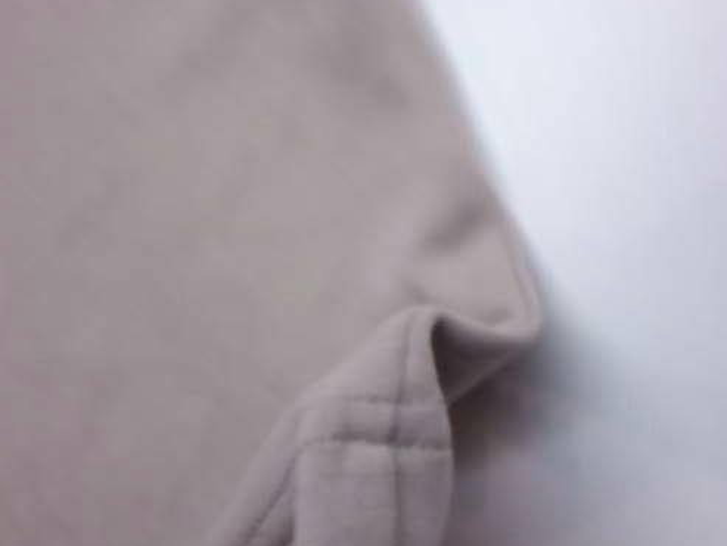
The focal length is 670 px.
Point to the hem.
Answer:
(362,506)

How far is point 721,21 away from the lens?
12.1 cm

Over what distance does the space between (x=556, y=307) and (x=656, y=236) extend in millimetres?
24

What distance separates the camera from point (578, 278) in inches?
5.27

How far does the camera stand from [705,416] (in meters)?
0.122

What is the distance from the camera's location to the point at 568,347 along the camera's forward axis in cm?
13.5

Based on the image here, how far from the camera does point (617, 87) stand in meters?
0.131

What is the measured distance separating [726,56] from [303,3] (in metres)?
0.102

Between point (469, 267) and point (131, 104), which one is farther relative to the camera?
point (131, 104)

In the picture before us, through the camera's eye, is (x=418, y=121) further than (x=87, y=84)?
No

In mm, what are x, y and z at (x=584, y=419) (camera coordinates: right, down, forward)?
(44, 29, 133)

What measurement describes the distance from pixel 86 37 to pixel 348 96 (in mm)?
100

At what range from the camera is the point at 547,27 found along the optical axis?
139mm

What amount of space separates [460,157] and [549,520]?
7.9cm

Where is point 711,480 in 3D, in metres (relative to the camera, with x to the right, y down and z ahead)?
(0.064, 0.038, 0.122)

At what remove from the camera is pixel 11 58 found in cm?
23.2

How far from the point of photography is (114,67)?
20.8 cm

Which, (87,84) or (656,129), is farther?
(87,84)
